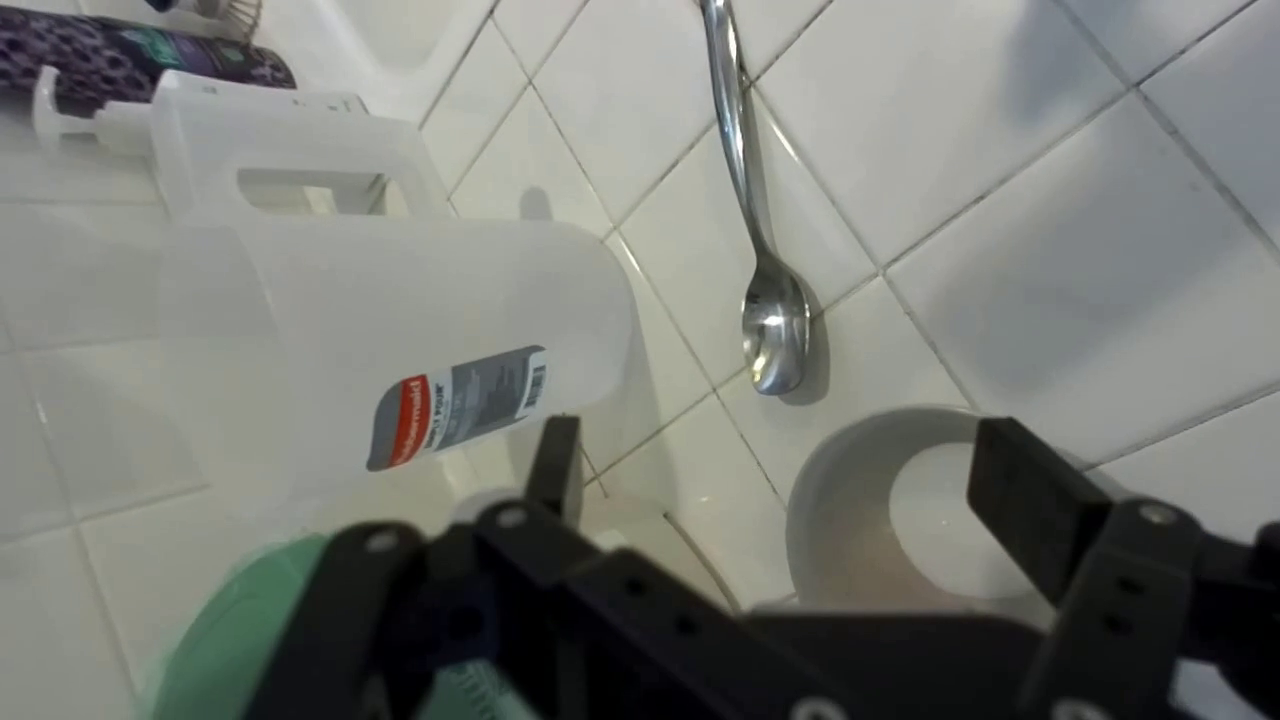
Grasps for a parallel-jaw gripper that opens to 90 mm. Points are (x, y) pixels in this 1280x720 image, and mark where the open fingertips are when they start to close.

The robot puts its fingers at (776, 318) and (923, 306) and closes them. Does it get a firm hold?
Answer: No

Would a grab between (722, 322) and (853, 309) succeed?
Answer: Yes

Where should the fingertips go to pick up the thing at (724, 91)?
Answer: [[733, 219], [784, 206]]

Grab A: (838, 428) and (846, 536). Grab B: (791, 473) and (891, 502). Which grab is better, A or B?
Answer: B

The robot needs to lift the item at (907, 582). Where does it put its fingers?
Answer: [[771, 486], [923, 494]]

